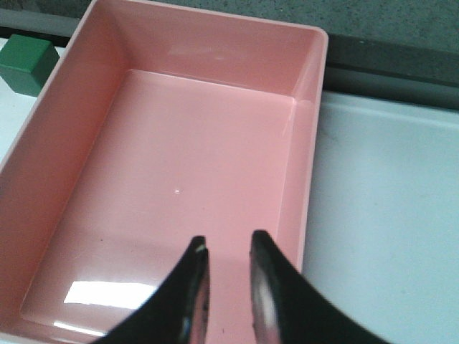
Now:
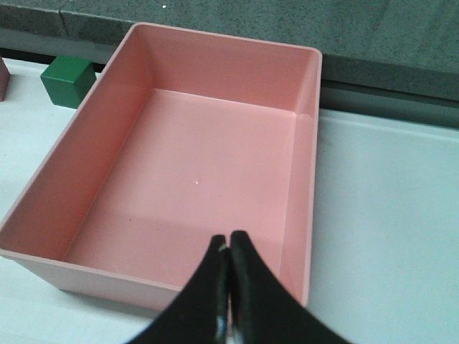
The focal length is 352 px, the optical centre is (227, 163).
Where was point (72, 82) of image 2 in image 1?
[28, 71]
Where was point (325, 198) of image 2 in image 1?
[324, 208]
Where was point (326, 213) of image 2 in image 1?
[324, 228]
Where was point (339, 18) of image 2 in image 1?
out of view
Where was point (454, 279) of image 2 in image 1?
out of view
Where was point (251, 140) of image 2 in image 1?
[242, 135]
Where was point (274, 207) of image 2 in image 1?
[265, 221]
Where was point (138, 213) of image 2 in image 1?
[111, 231]
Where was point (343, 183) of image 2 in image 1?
[346, 189]
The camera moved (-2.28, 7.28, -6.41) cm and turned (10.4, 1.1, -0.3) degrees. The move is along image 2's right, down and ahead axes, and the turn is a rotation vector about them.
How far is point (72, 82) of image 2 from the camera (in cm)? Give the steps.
Match in image 1: (28, 71)
Lens distortion: small
With the camera's turn undone = (28, 71) rotated by (-10.4, -1.1, 0.3) degrees = (26, 135)
Disparity in y = 135 - 82 = 53 px
Pixels from centre = 135 - 163 = -28 px
Depth = (focal length * move down - pixels from centre * move ahead) / disparity = (352 * 7.28 - (-28) * (-6.41)) / 53 = (2562.56 - 179.48) / 53 = 2383.08 / 53 = 45.0 cm
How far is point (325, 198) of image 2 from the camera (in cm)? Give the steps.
Match in image 1: (324, 208)
Lens distortion: small
With the camera's turn undone = (324, 208) rotated by (-10.4, -1.1, 0.3) degrees = (320, 275)
Disparity in y = 275 - 198 = 77 px
Pixels from centre = 275 - 163 = 112 px
Depth = (focal length * move down - pixels from centre * move ahead) / disparity = (352 * 7.28 - 112 * (-6.41)) / 77 = (2562.56 - (-717.92)) / 77 = 3280.48 / 77 = 42.6 cm
